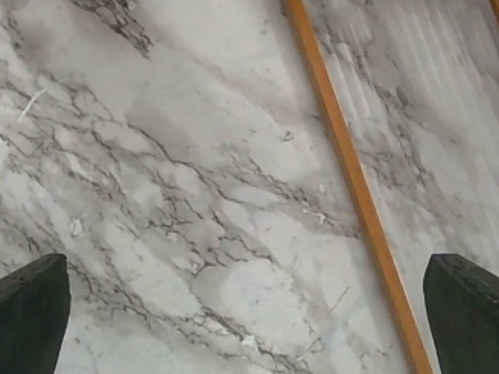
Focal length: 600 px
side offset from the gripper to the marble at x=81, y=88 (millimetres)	109 left
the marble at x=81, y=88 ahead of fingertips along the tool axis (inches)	8
